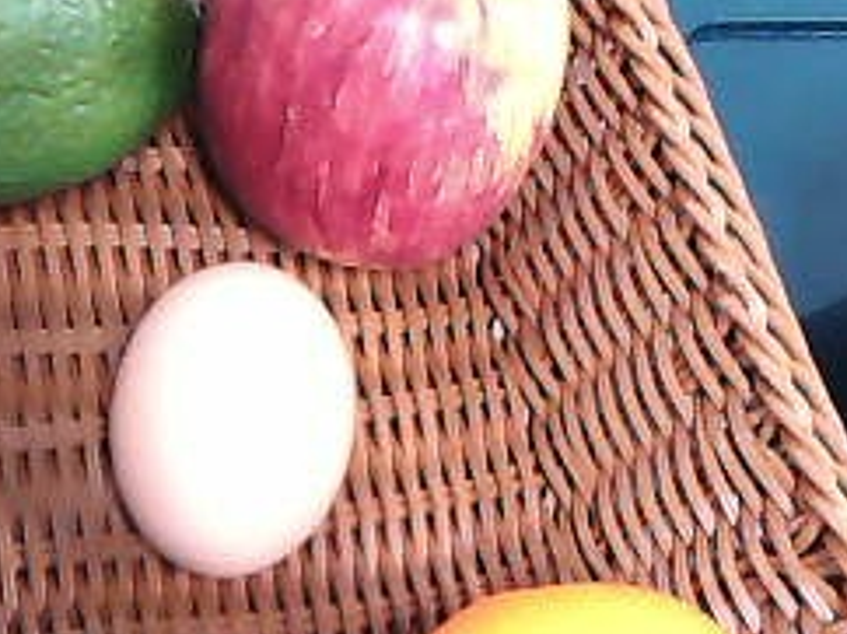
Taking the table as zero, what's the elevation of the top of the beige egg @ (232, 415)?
About 53 millimetres
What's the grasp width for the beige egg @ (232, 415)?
About 43 millimetres
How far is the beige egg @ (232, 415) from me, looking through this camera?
About 272 millimetres
